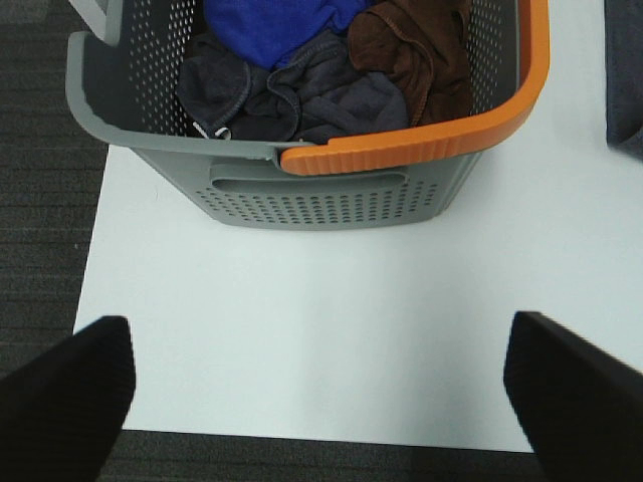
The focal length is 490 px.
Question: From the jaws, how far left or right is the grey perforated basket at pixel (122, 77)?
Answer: Left 4.9 in

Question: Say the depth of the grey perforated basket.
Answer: 12.8 in

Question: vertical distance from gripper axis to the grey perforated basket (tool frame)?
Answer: Up 1.7 in

